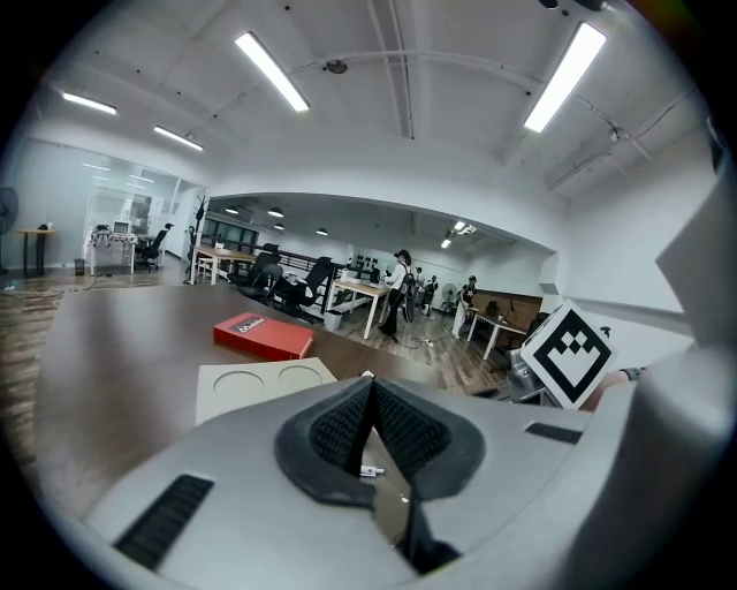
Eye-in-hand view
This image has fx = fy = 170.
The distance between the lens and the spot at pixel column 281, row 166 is 2763 millimeters.
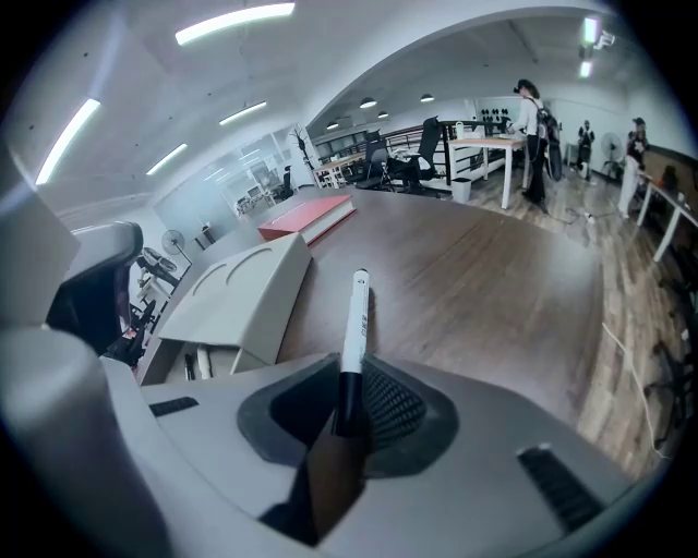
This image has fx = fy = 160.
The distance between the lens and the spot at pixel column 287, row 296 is 180 millimeters.
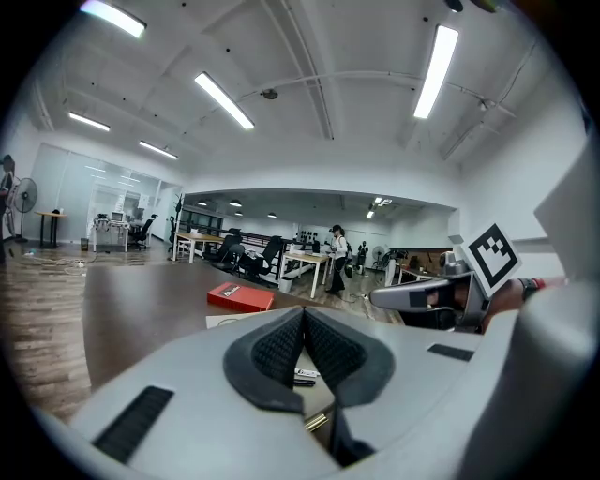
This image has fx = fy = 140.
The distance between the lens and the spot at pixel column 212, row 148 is 3540 millimeters.
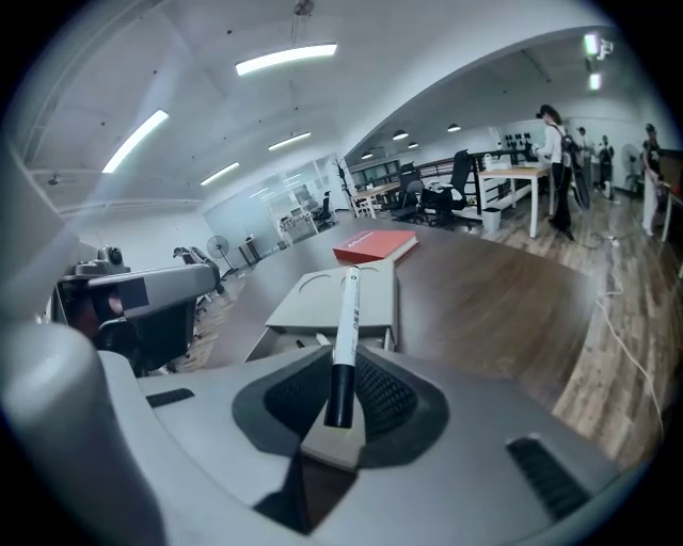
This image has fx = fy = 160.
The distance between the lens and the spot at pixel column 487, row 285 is 234 millimeters.
